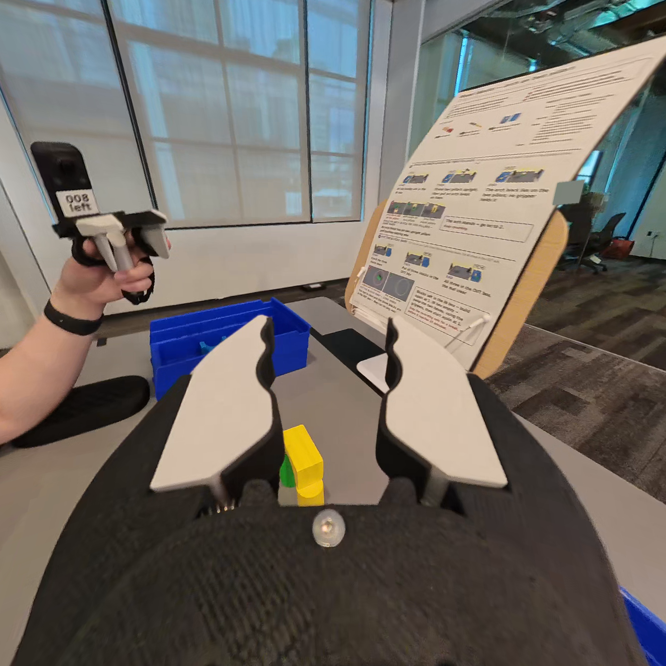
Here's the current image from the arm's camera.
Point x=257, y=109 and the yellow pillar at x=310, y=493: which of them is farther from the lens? Point x=257, y=109.
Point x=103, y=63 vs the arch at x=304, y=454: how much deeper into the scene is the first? Roughly 1.73 metres.
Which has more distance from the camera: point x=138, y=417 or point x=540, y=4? Point x=540, y=4.
